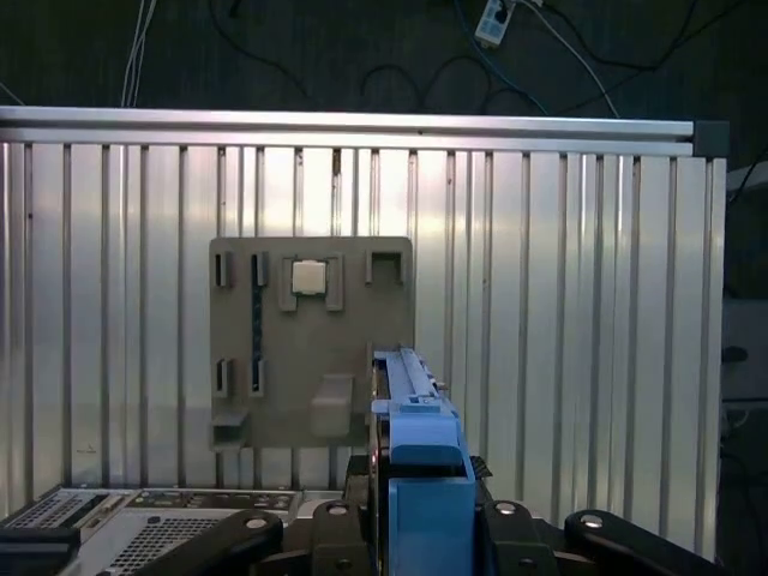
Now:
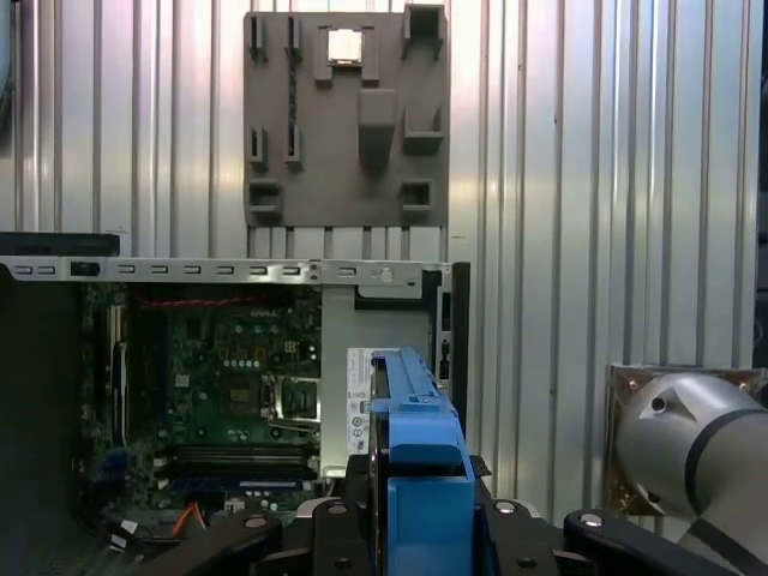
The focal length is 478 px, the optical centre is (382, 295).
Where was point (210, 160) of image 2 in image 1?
[178, 387]
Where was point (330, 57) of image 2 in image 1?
[295, 287]
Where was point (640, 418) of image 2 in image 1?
out of view
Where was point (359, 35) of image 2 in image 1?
[323, 265]
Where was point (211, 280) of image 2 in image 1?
out of view
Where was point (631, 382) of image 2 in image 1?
out of view
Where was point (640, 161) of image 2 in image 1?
[606, 373]
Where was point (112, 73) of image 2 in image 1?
[78, 304]
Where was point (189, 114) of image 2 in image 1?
[155, 342]
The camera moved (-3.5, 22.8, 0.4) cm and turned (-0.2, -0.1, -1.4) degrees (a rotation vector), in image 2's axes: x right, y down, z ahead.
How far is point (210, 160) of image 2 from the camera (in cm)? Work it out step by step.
Same point in image 1: (178, 387)
Lens distortion: small
With the camera's turn undone = (178, 387) rotated by (0.2, 0.1, 1.4) degrees = (177, 380)
Shift in y = 380 − 160 = 220 px
Pixels from centre = 380 − 295 = 85 px
Depth = (focal length × move down − pixels from centre × move ahead) / shift = (478 × 22.8 − 85 × 0.4) / 220 = (10898.4 − 34) / 220 = 10864.4 / 220 = 49.4 cm
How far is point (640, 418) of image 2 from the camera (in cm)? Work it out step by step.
Same point in image 1: out of view, so can't triangulate
Depth ≈ 47.4 cm
